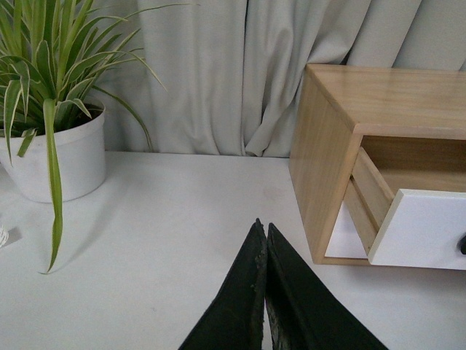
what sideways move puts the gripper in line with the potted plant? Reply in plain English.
It's 10.1 inches left.
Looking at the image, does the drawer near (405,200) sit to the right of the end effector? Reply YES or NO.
YES.
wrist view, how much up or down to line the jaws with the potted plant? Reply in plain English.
Around 0.8 inches up, I think.
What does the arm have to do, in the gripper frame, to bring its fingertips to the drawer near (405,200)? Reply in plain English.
It's 4.6 inches right, 2.1 inches down and 3.8 inches forward in the gripper's frame.
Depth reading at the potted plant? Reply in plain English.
The depth is 15.7 inches.
